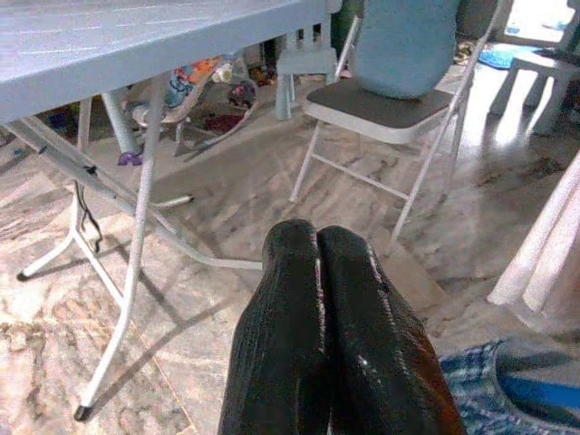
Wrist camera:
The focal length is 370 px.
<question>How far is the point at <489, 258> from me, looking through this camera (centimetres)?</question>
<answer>100.2 cm</answer>
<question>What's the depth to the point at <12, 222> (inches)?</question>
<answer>47.8 in</answer>
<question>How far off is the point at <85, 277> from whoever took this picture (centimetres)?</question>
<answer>102.6 cm</answer>
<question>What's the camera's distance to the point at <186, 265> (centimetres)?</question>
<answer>104.7 cm</answer>
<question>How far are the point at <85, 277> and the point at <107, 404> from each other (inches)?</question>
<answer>15.3 in</answer>
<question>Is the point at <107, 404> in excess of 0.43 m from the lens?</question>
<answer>Yes</answer>
